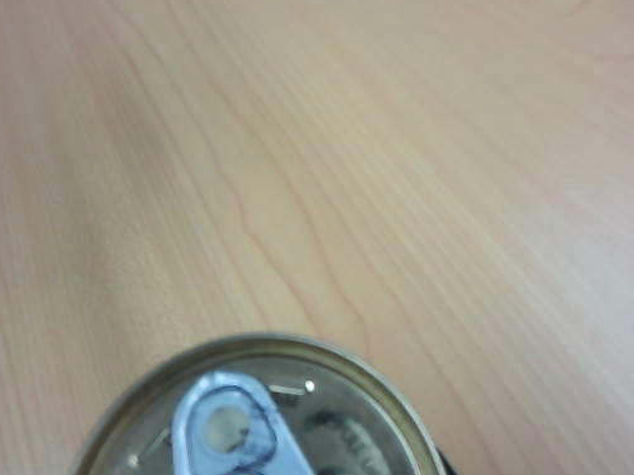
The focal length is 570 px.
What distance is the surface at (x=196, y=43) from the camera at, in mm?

344 mm.

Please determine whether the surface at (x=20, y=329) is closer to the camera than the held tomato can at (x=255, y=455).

No.

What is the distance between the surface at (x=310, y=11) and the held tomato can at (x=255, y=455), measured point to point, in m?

0.31 m.

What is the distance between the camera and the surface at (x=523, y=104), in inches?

10 in.

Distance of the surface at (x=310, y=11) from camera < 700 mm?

Yes.

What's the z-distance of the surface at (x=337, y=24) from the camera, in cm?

33 cm.

